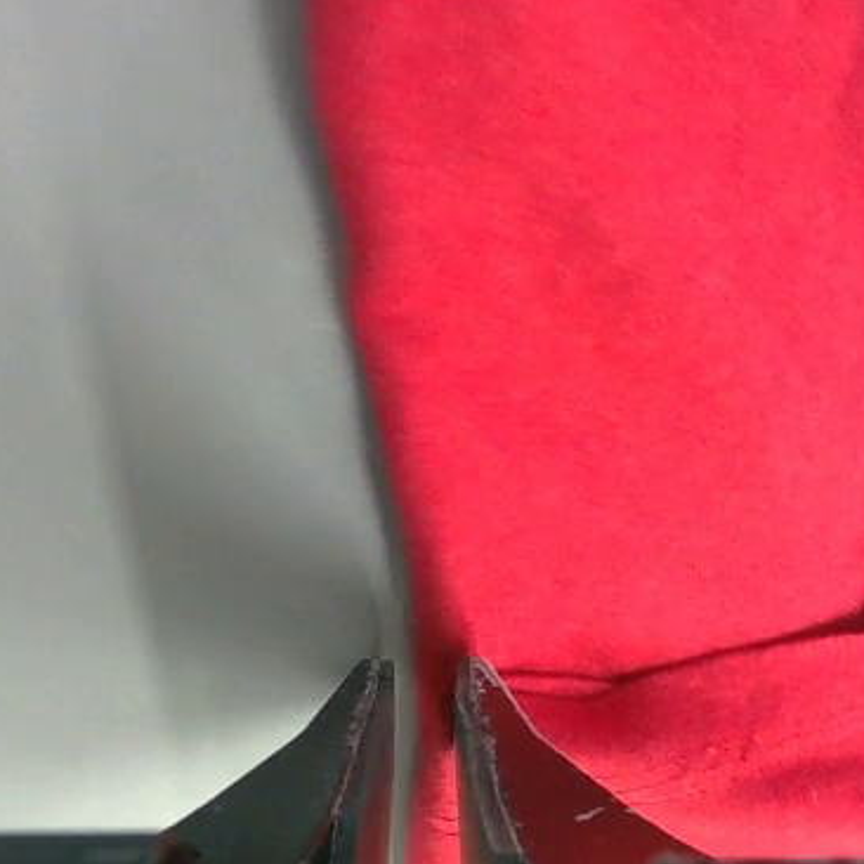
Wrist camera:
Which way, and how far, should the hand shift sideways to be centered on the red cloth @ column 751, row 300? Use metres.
right: 0.049 m

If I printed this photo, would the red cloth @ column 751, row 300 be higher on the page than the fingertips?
yep

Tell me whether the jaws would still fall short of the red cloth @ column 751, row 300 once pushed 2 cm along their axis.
yep

